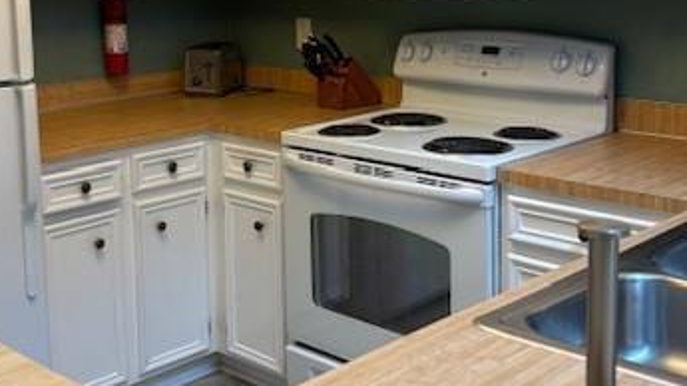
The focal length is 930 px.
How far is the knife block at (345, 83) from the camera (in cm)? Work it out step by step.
Edge pixels: (317, 93), (382, 93)
True size ≈ 23.0 cm
Size in the image = 382 - 317 = 65 px
Distance = focal length * true size / size in the image = 930 * 23.0 / 65 = 329.1 cm
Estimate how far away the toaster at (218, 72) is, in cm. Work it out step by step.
Edge pixels: (183, 70), (245, 70)
True size ≈ 24.7 cm
Size in the image = 245 - 183 = 62 px
Distance = focal length * true size / size in the image = 930 * 24.7 / 62 = 370.5 cm
